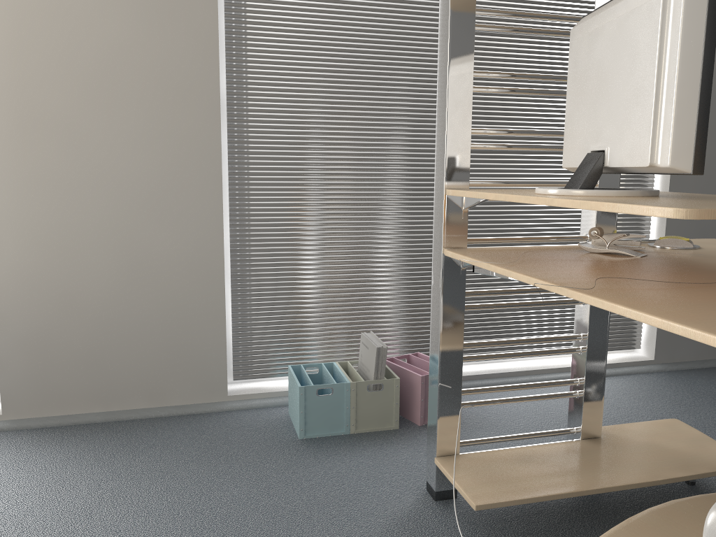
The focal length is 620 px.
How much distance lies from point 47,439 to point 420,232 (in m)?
1.61

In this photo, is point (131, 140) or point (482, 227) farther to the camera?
point (482, 227)

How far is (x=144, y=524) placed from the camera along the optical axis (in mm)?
1649

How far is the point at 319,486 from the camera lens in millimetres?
1856

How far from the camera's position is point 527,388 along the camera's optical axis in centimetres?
183

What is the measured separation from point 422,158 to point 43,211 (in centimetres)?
146

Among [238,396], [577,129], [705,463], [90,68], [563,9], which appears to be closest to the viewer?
[577,129]

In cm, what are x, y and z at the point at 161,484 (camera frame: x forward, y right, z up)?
(186, -59, -65)

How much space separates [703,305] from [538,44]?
196 centimetres

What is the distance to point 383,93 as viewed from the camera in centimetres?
249

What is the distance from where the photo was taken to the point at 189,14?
7.21 feet

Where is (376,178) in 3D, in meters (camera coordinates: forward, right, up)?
(2.54, 0.08, 0.37)

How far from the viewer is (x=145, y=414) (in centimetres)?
235

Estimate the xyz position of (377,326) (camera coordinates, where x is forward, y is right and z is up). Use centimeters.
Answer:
(264, 8, -25)

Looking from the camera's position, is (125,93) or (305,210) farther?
(305,210)

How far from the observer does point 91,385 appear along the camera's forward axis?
2.31 metres

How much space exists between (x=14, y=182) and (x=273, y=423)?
124cm

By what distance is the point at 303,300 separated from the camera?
2544 mm

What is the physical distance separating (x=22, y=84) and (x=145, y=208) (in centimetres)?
56

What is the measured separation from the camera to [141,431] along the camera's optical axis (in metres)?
2.23

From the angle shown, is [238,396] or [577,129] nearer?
[577,129]

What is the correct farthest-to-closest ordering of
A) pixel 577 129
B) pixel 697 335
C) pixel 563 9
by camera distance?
pixel 563 9 → pixel 577 129 → pixel 697 335

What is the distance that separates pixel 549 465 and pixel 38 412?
1.79 meters
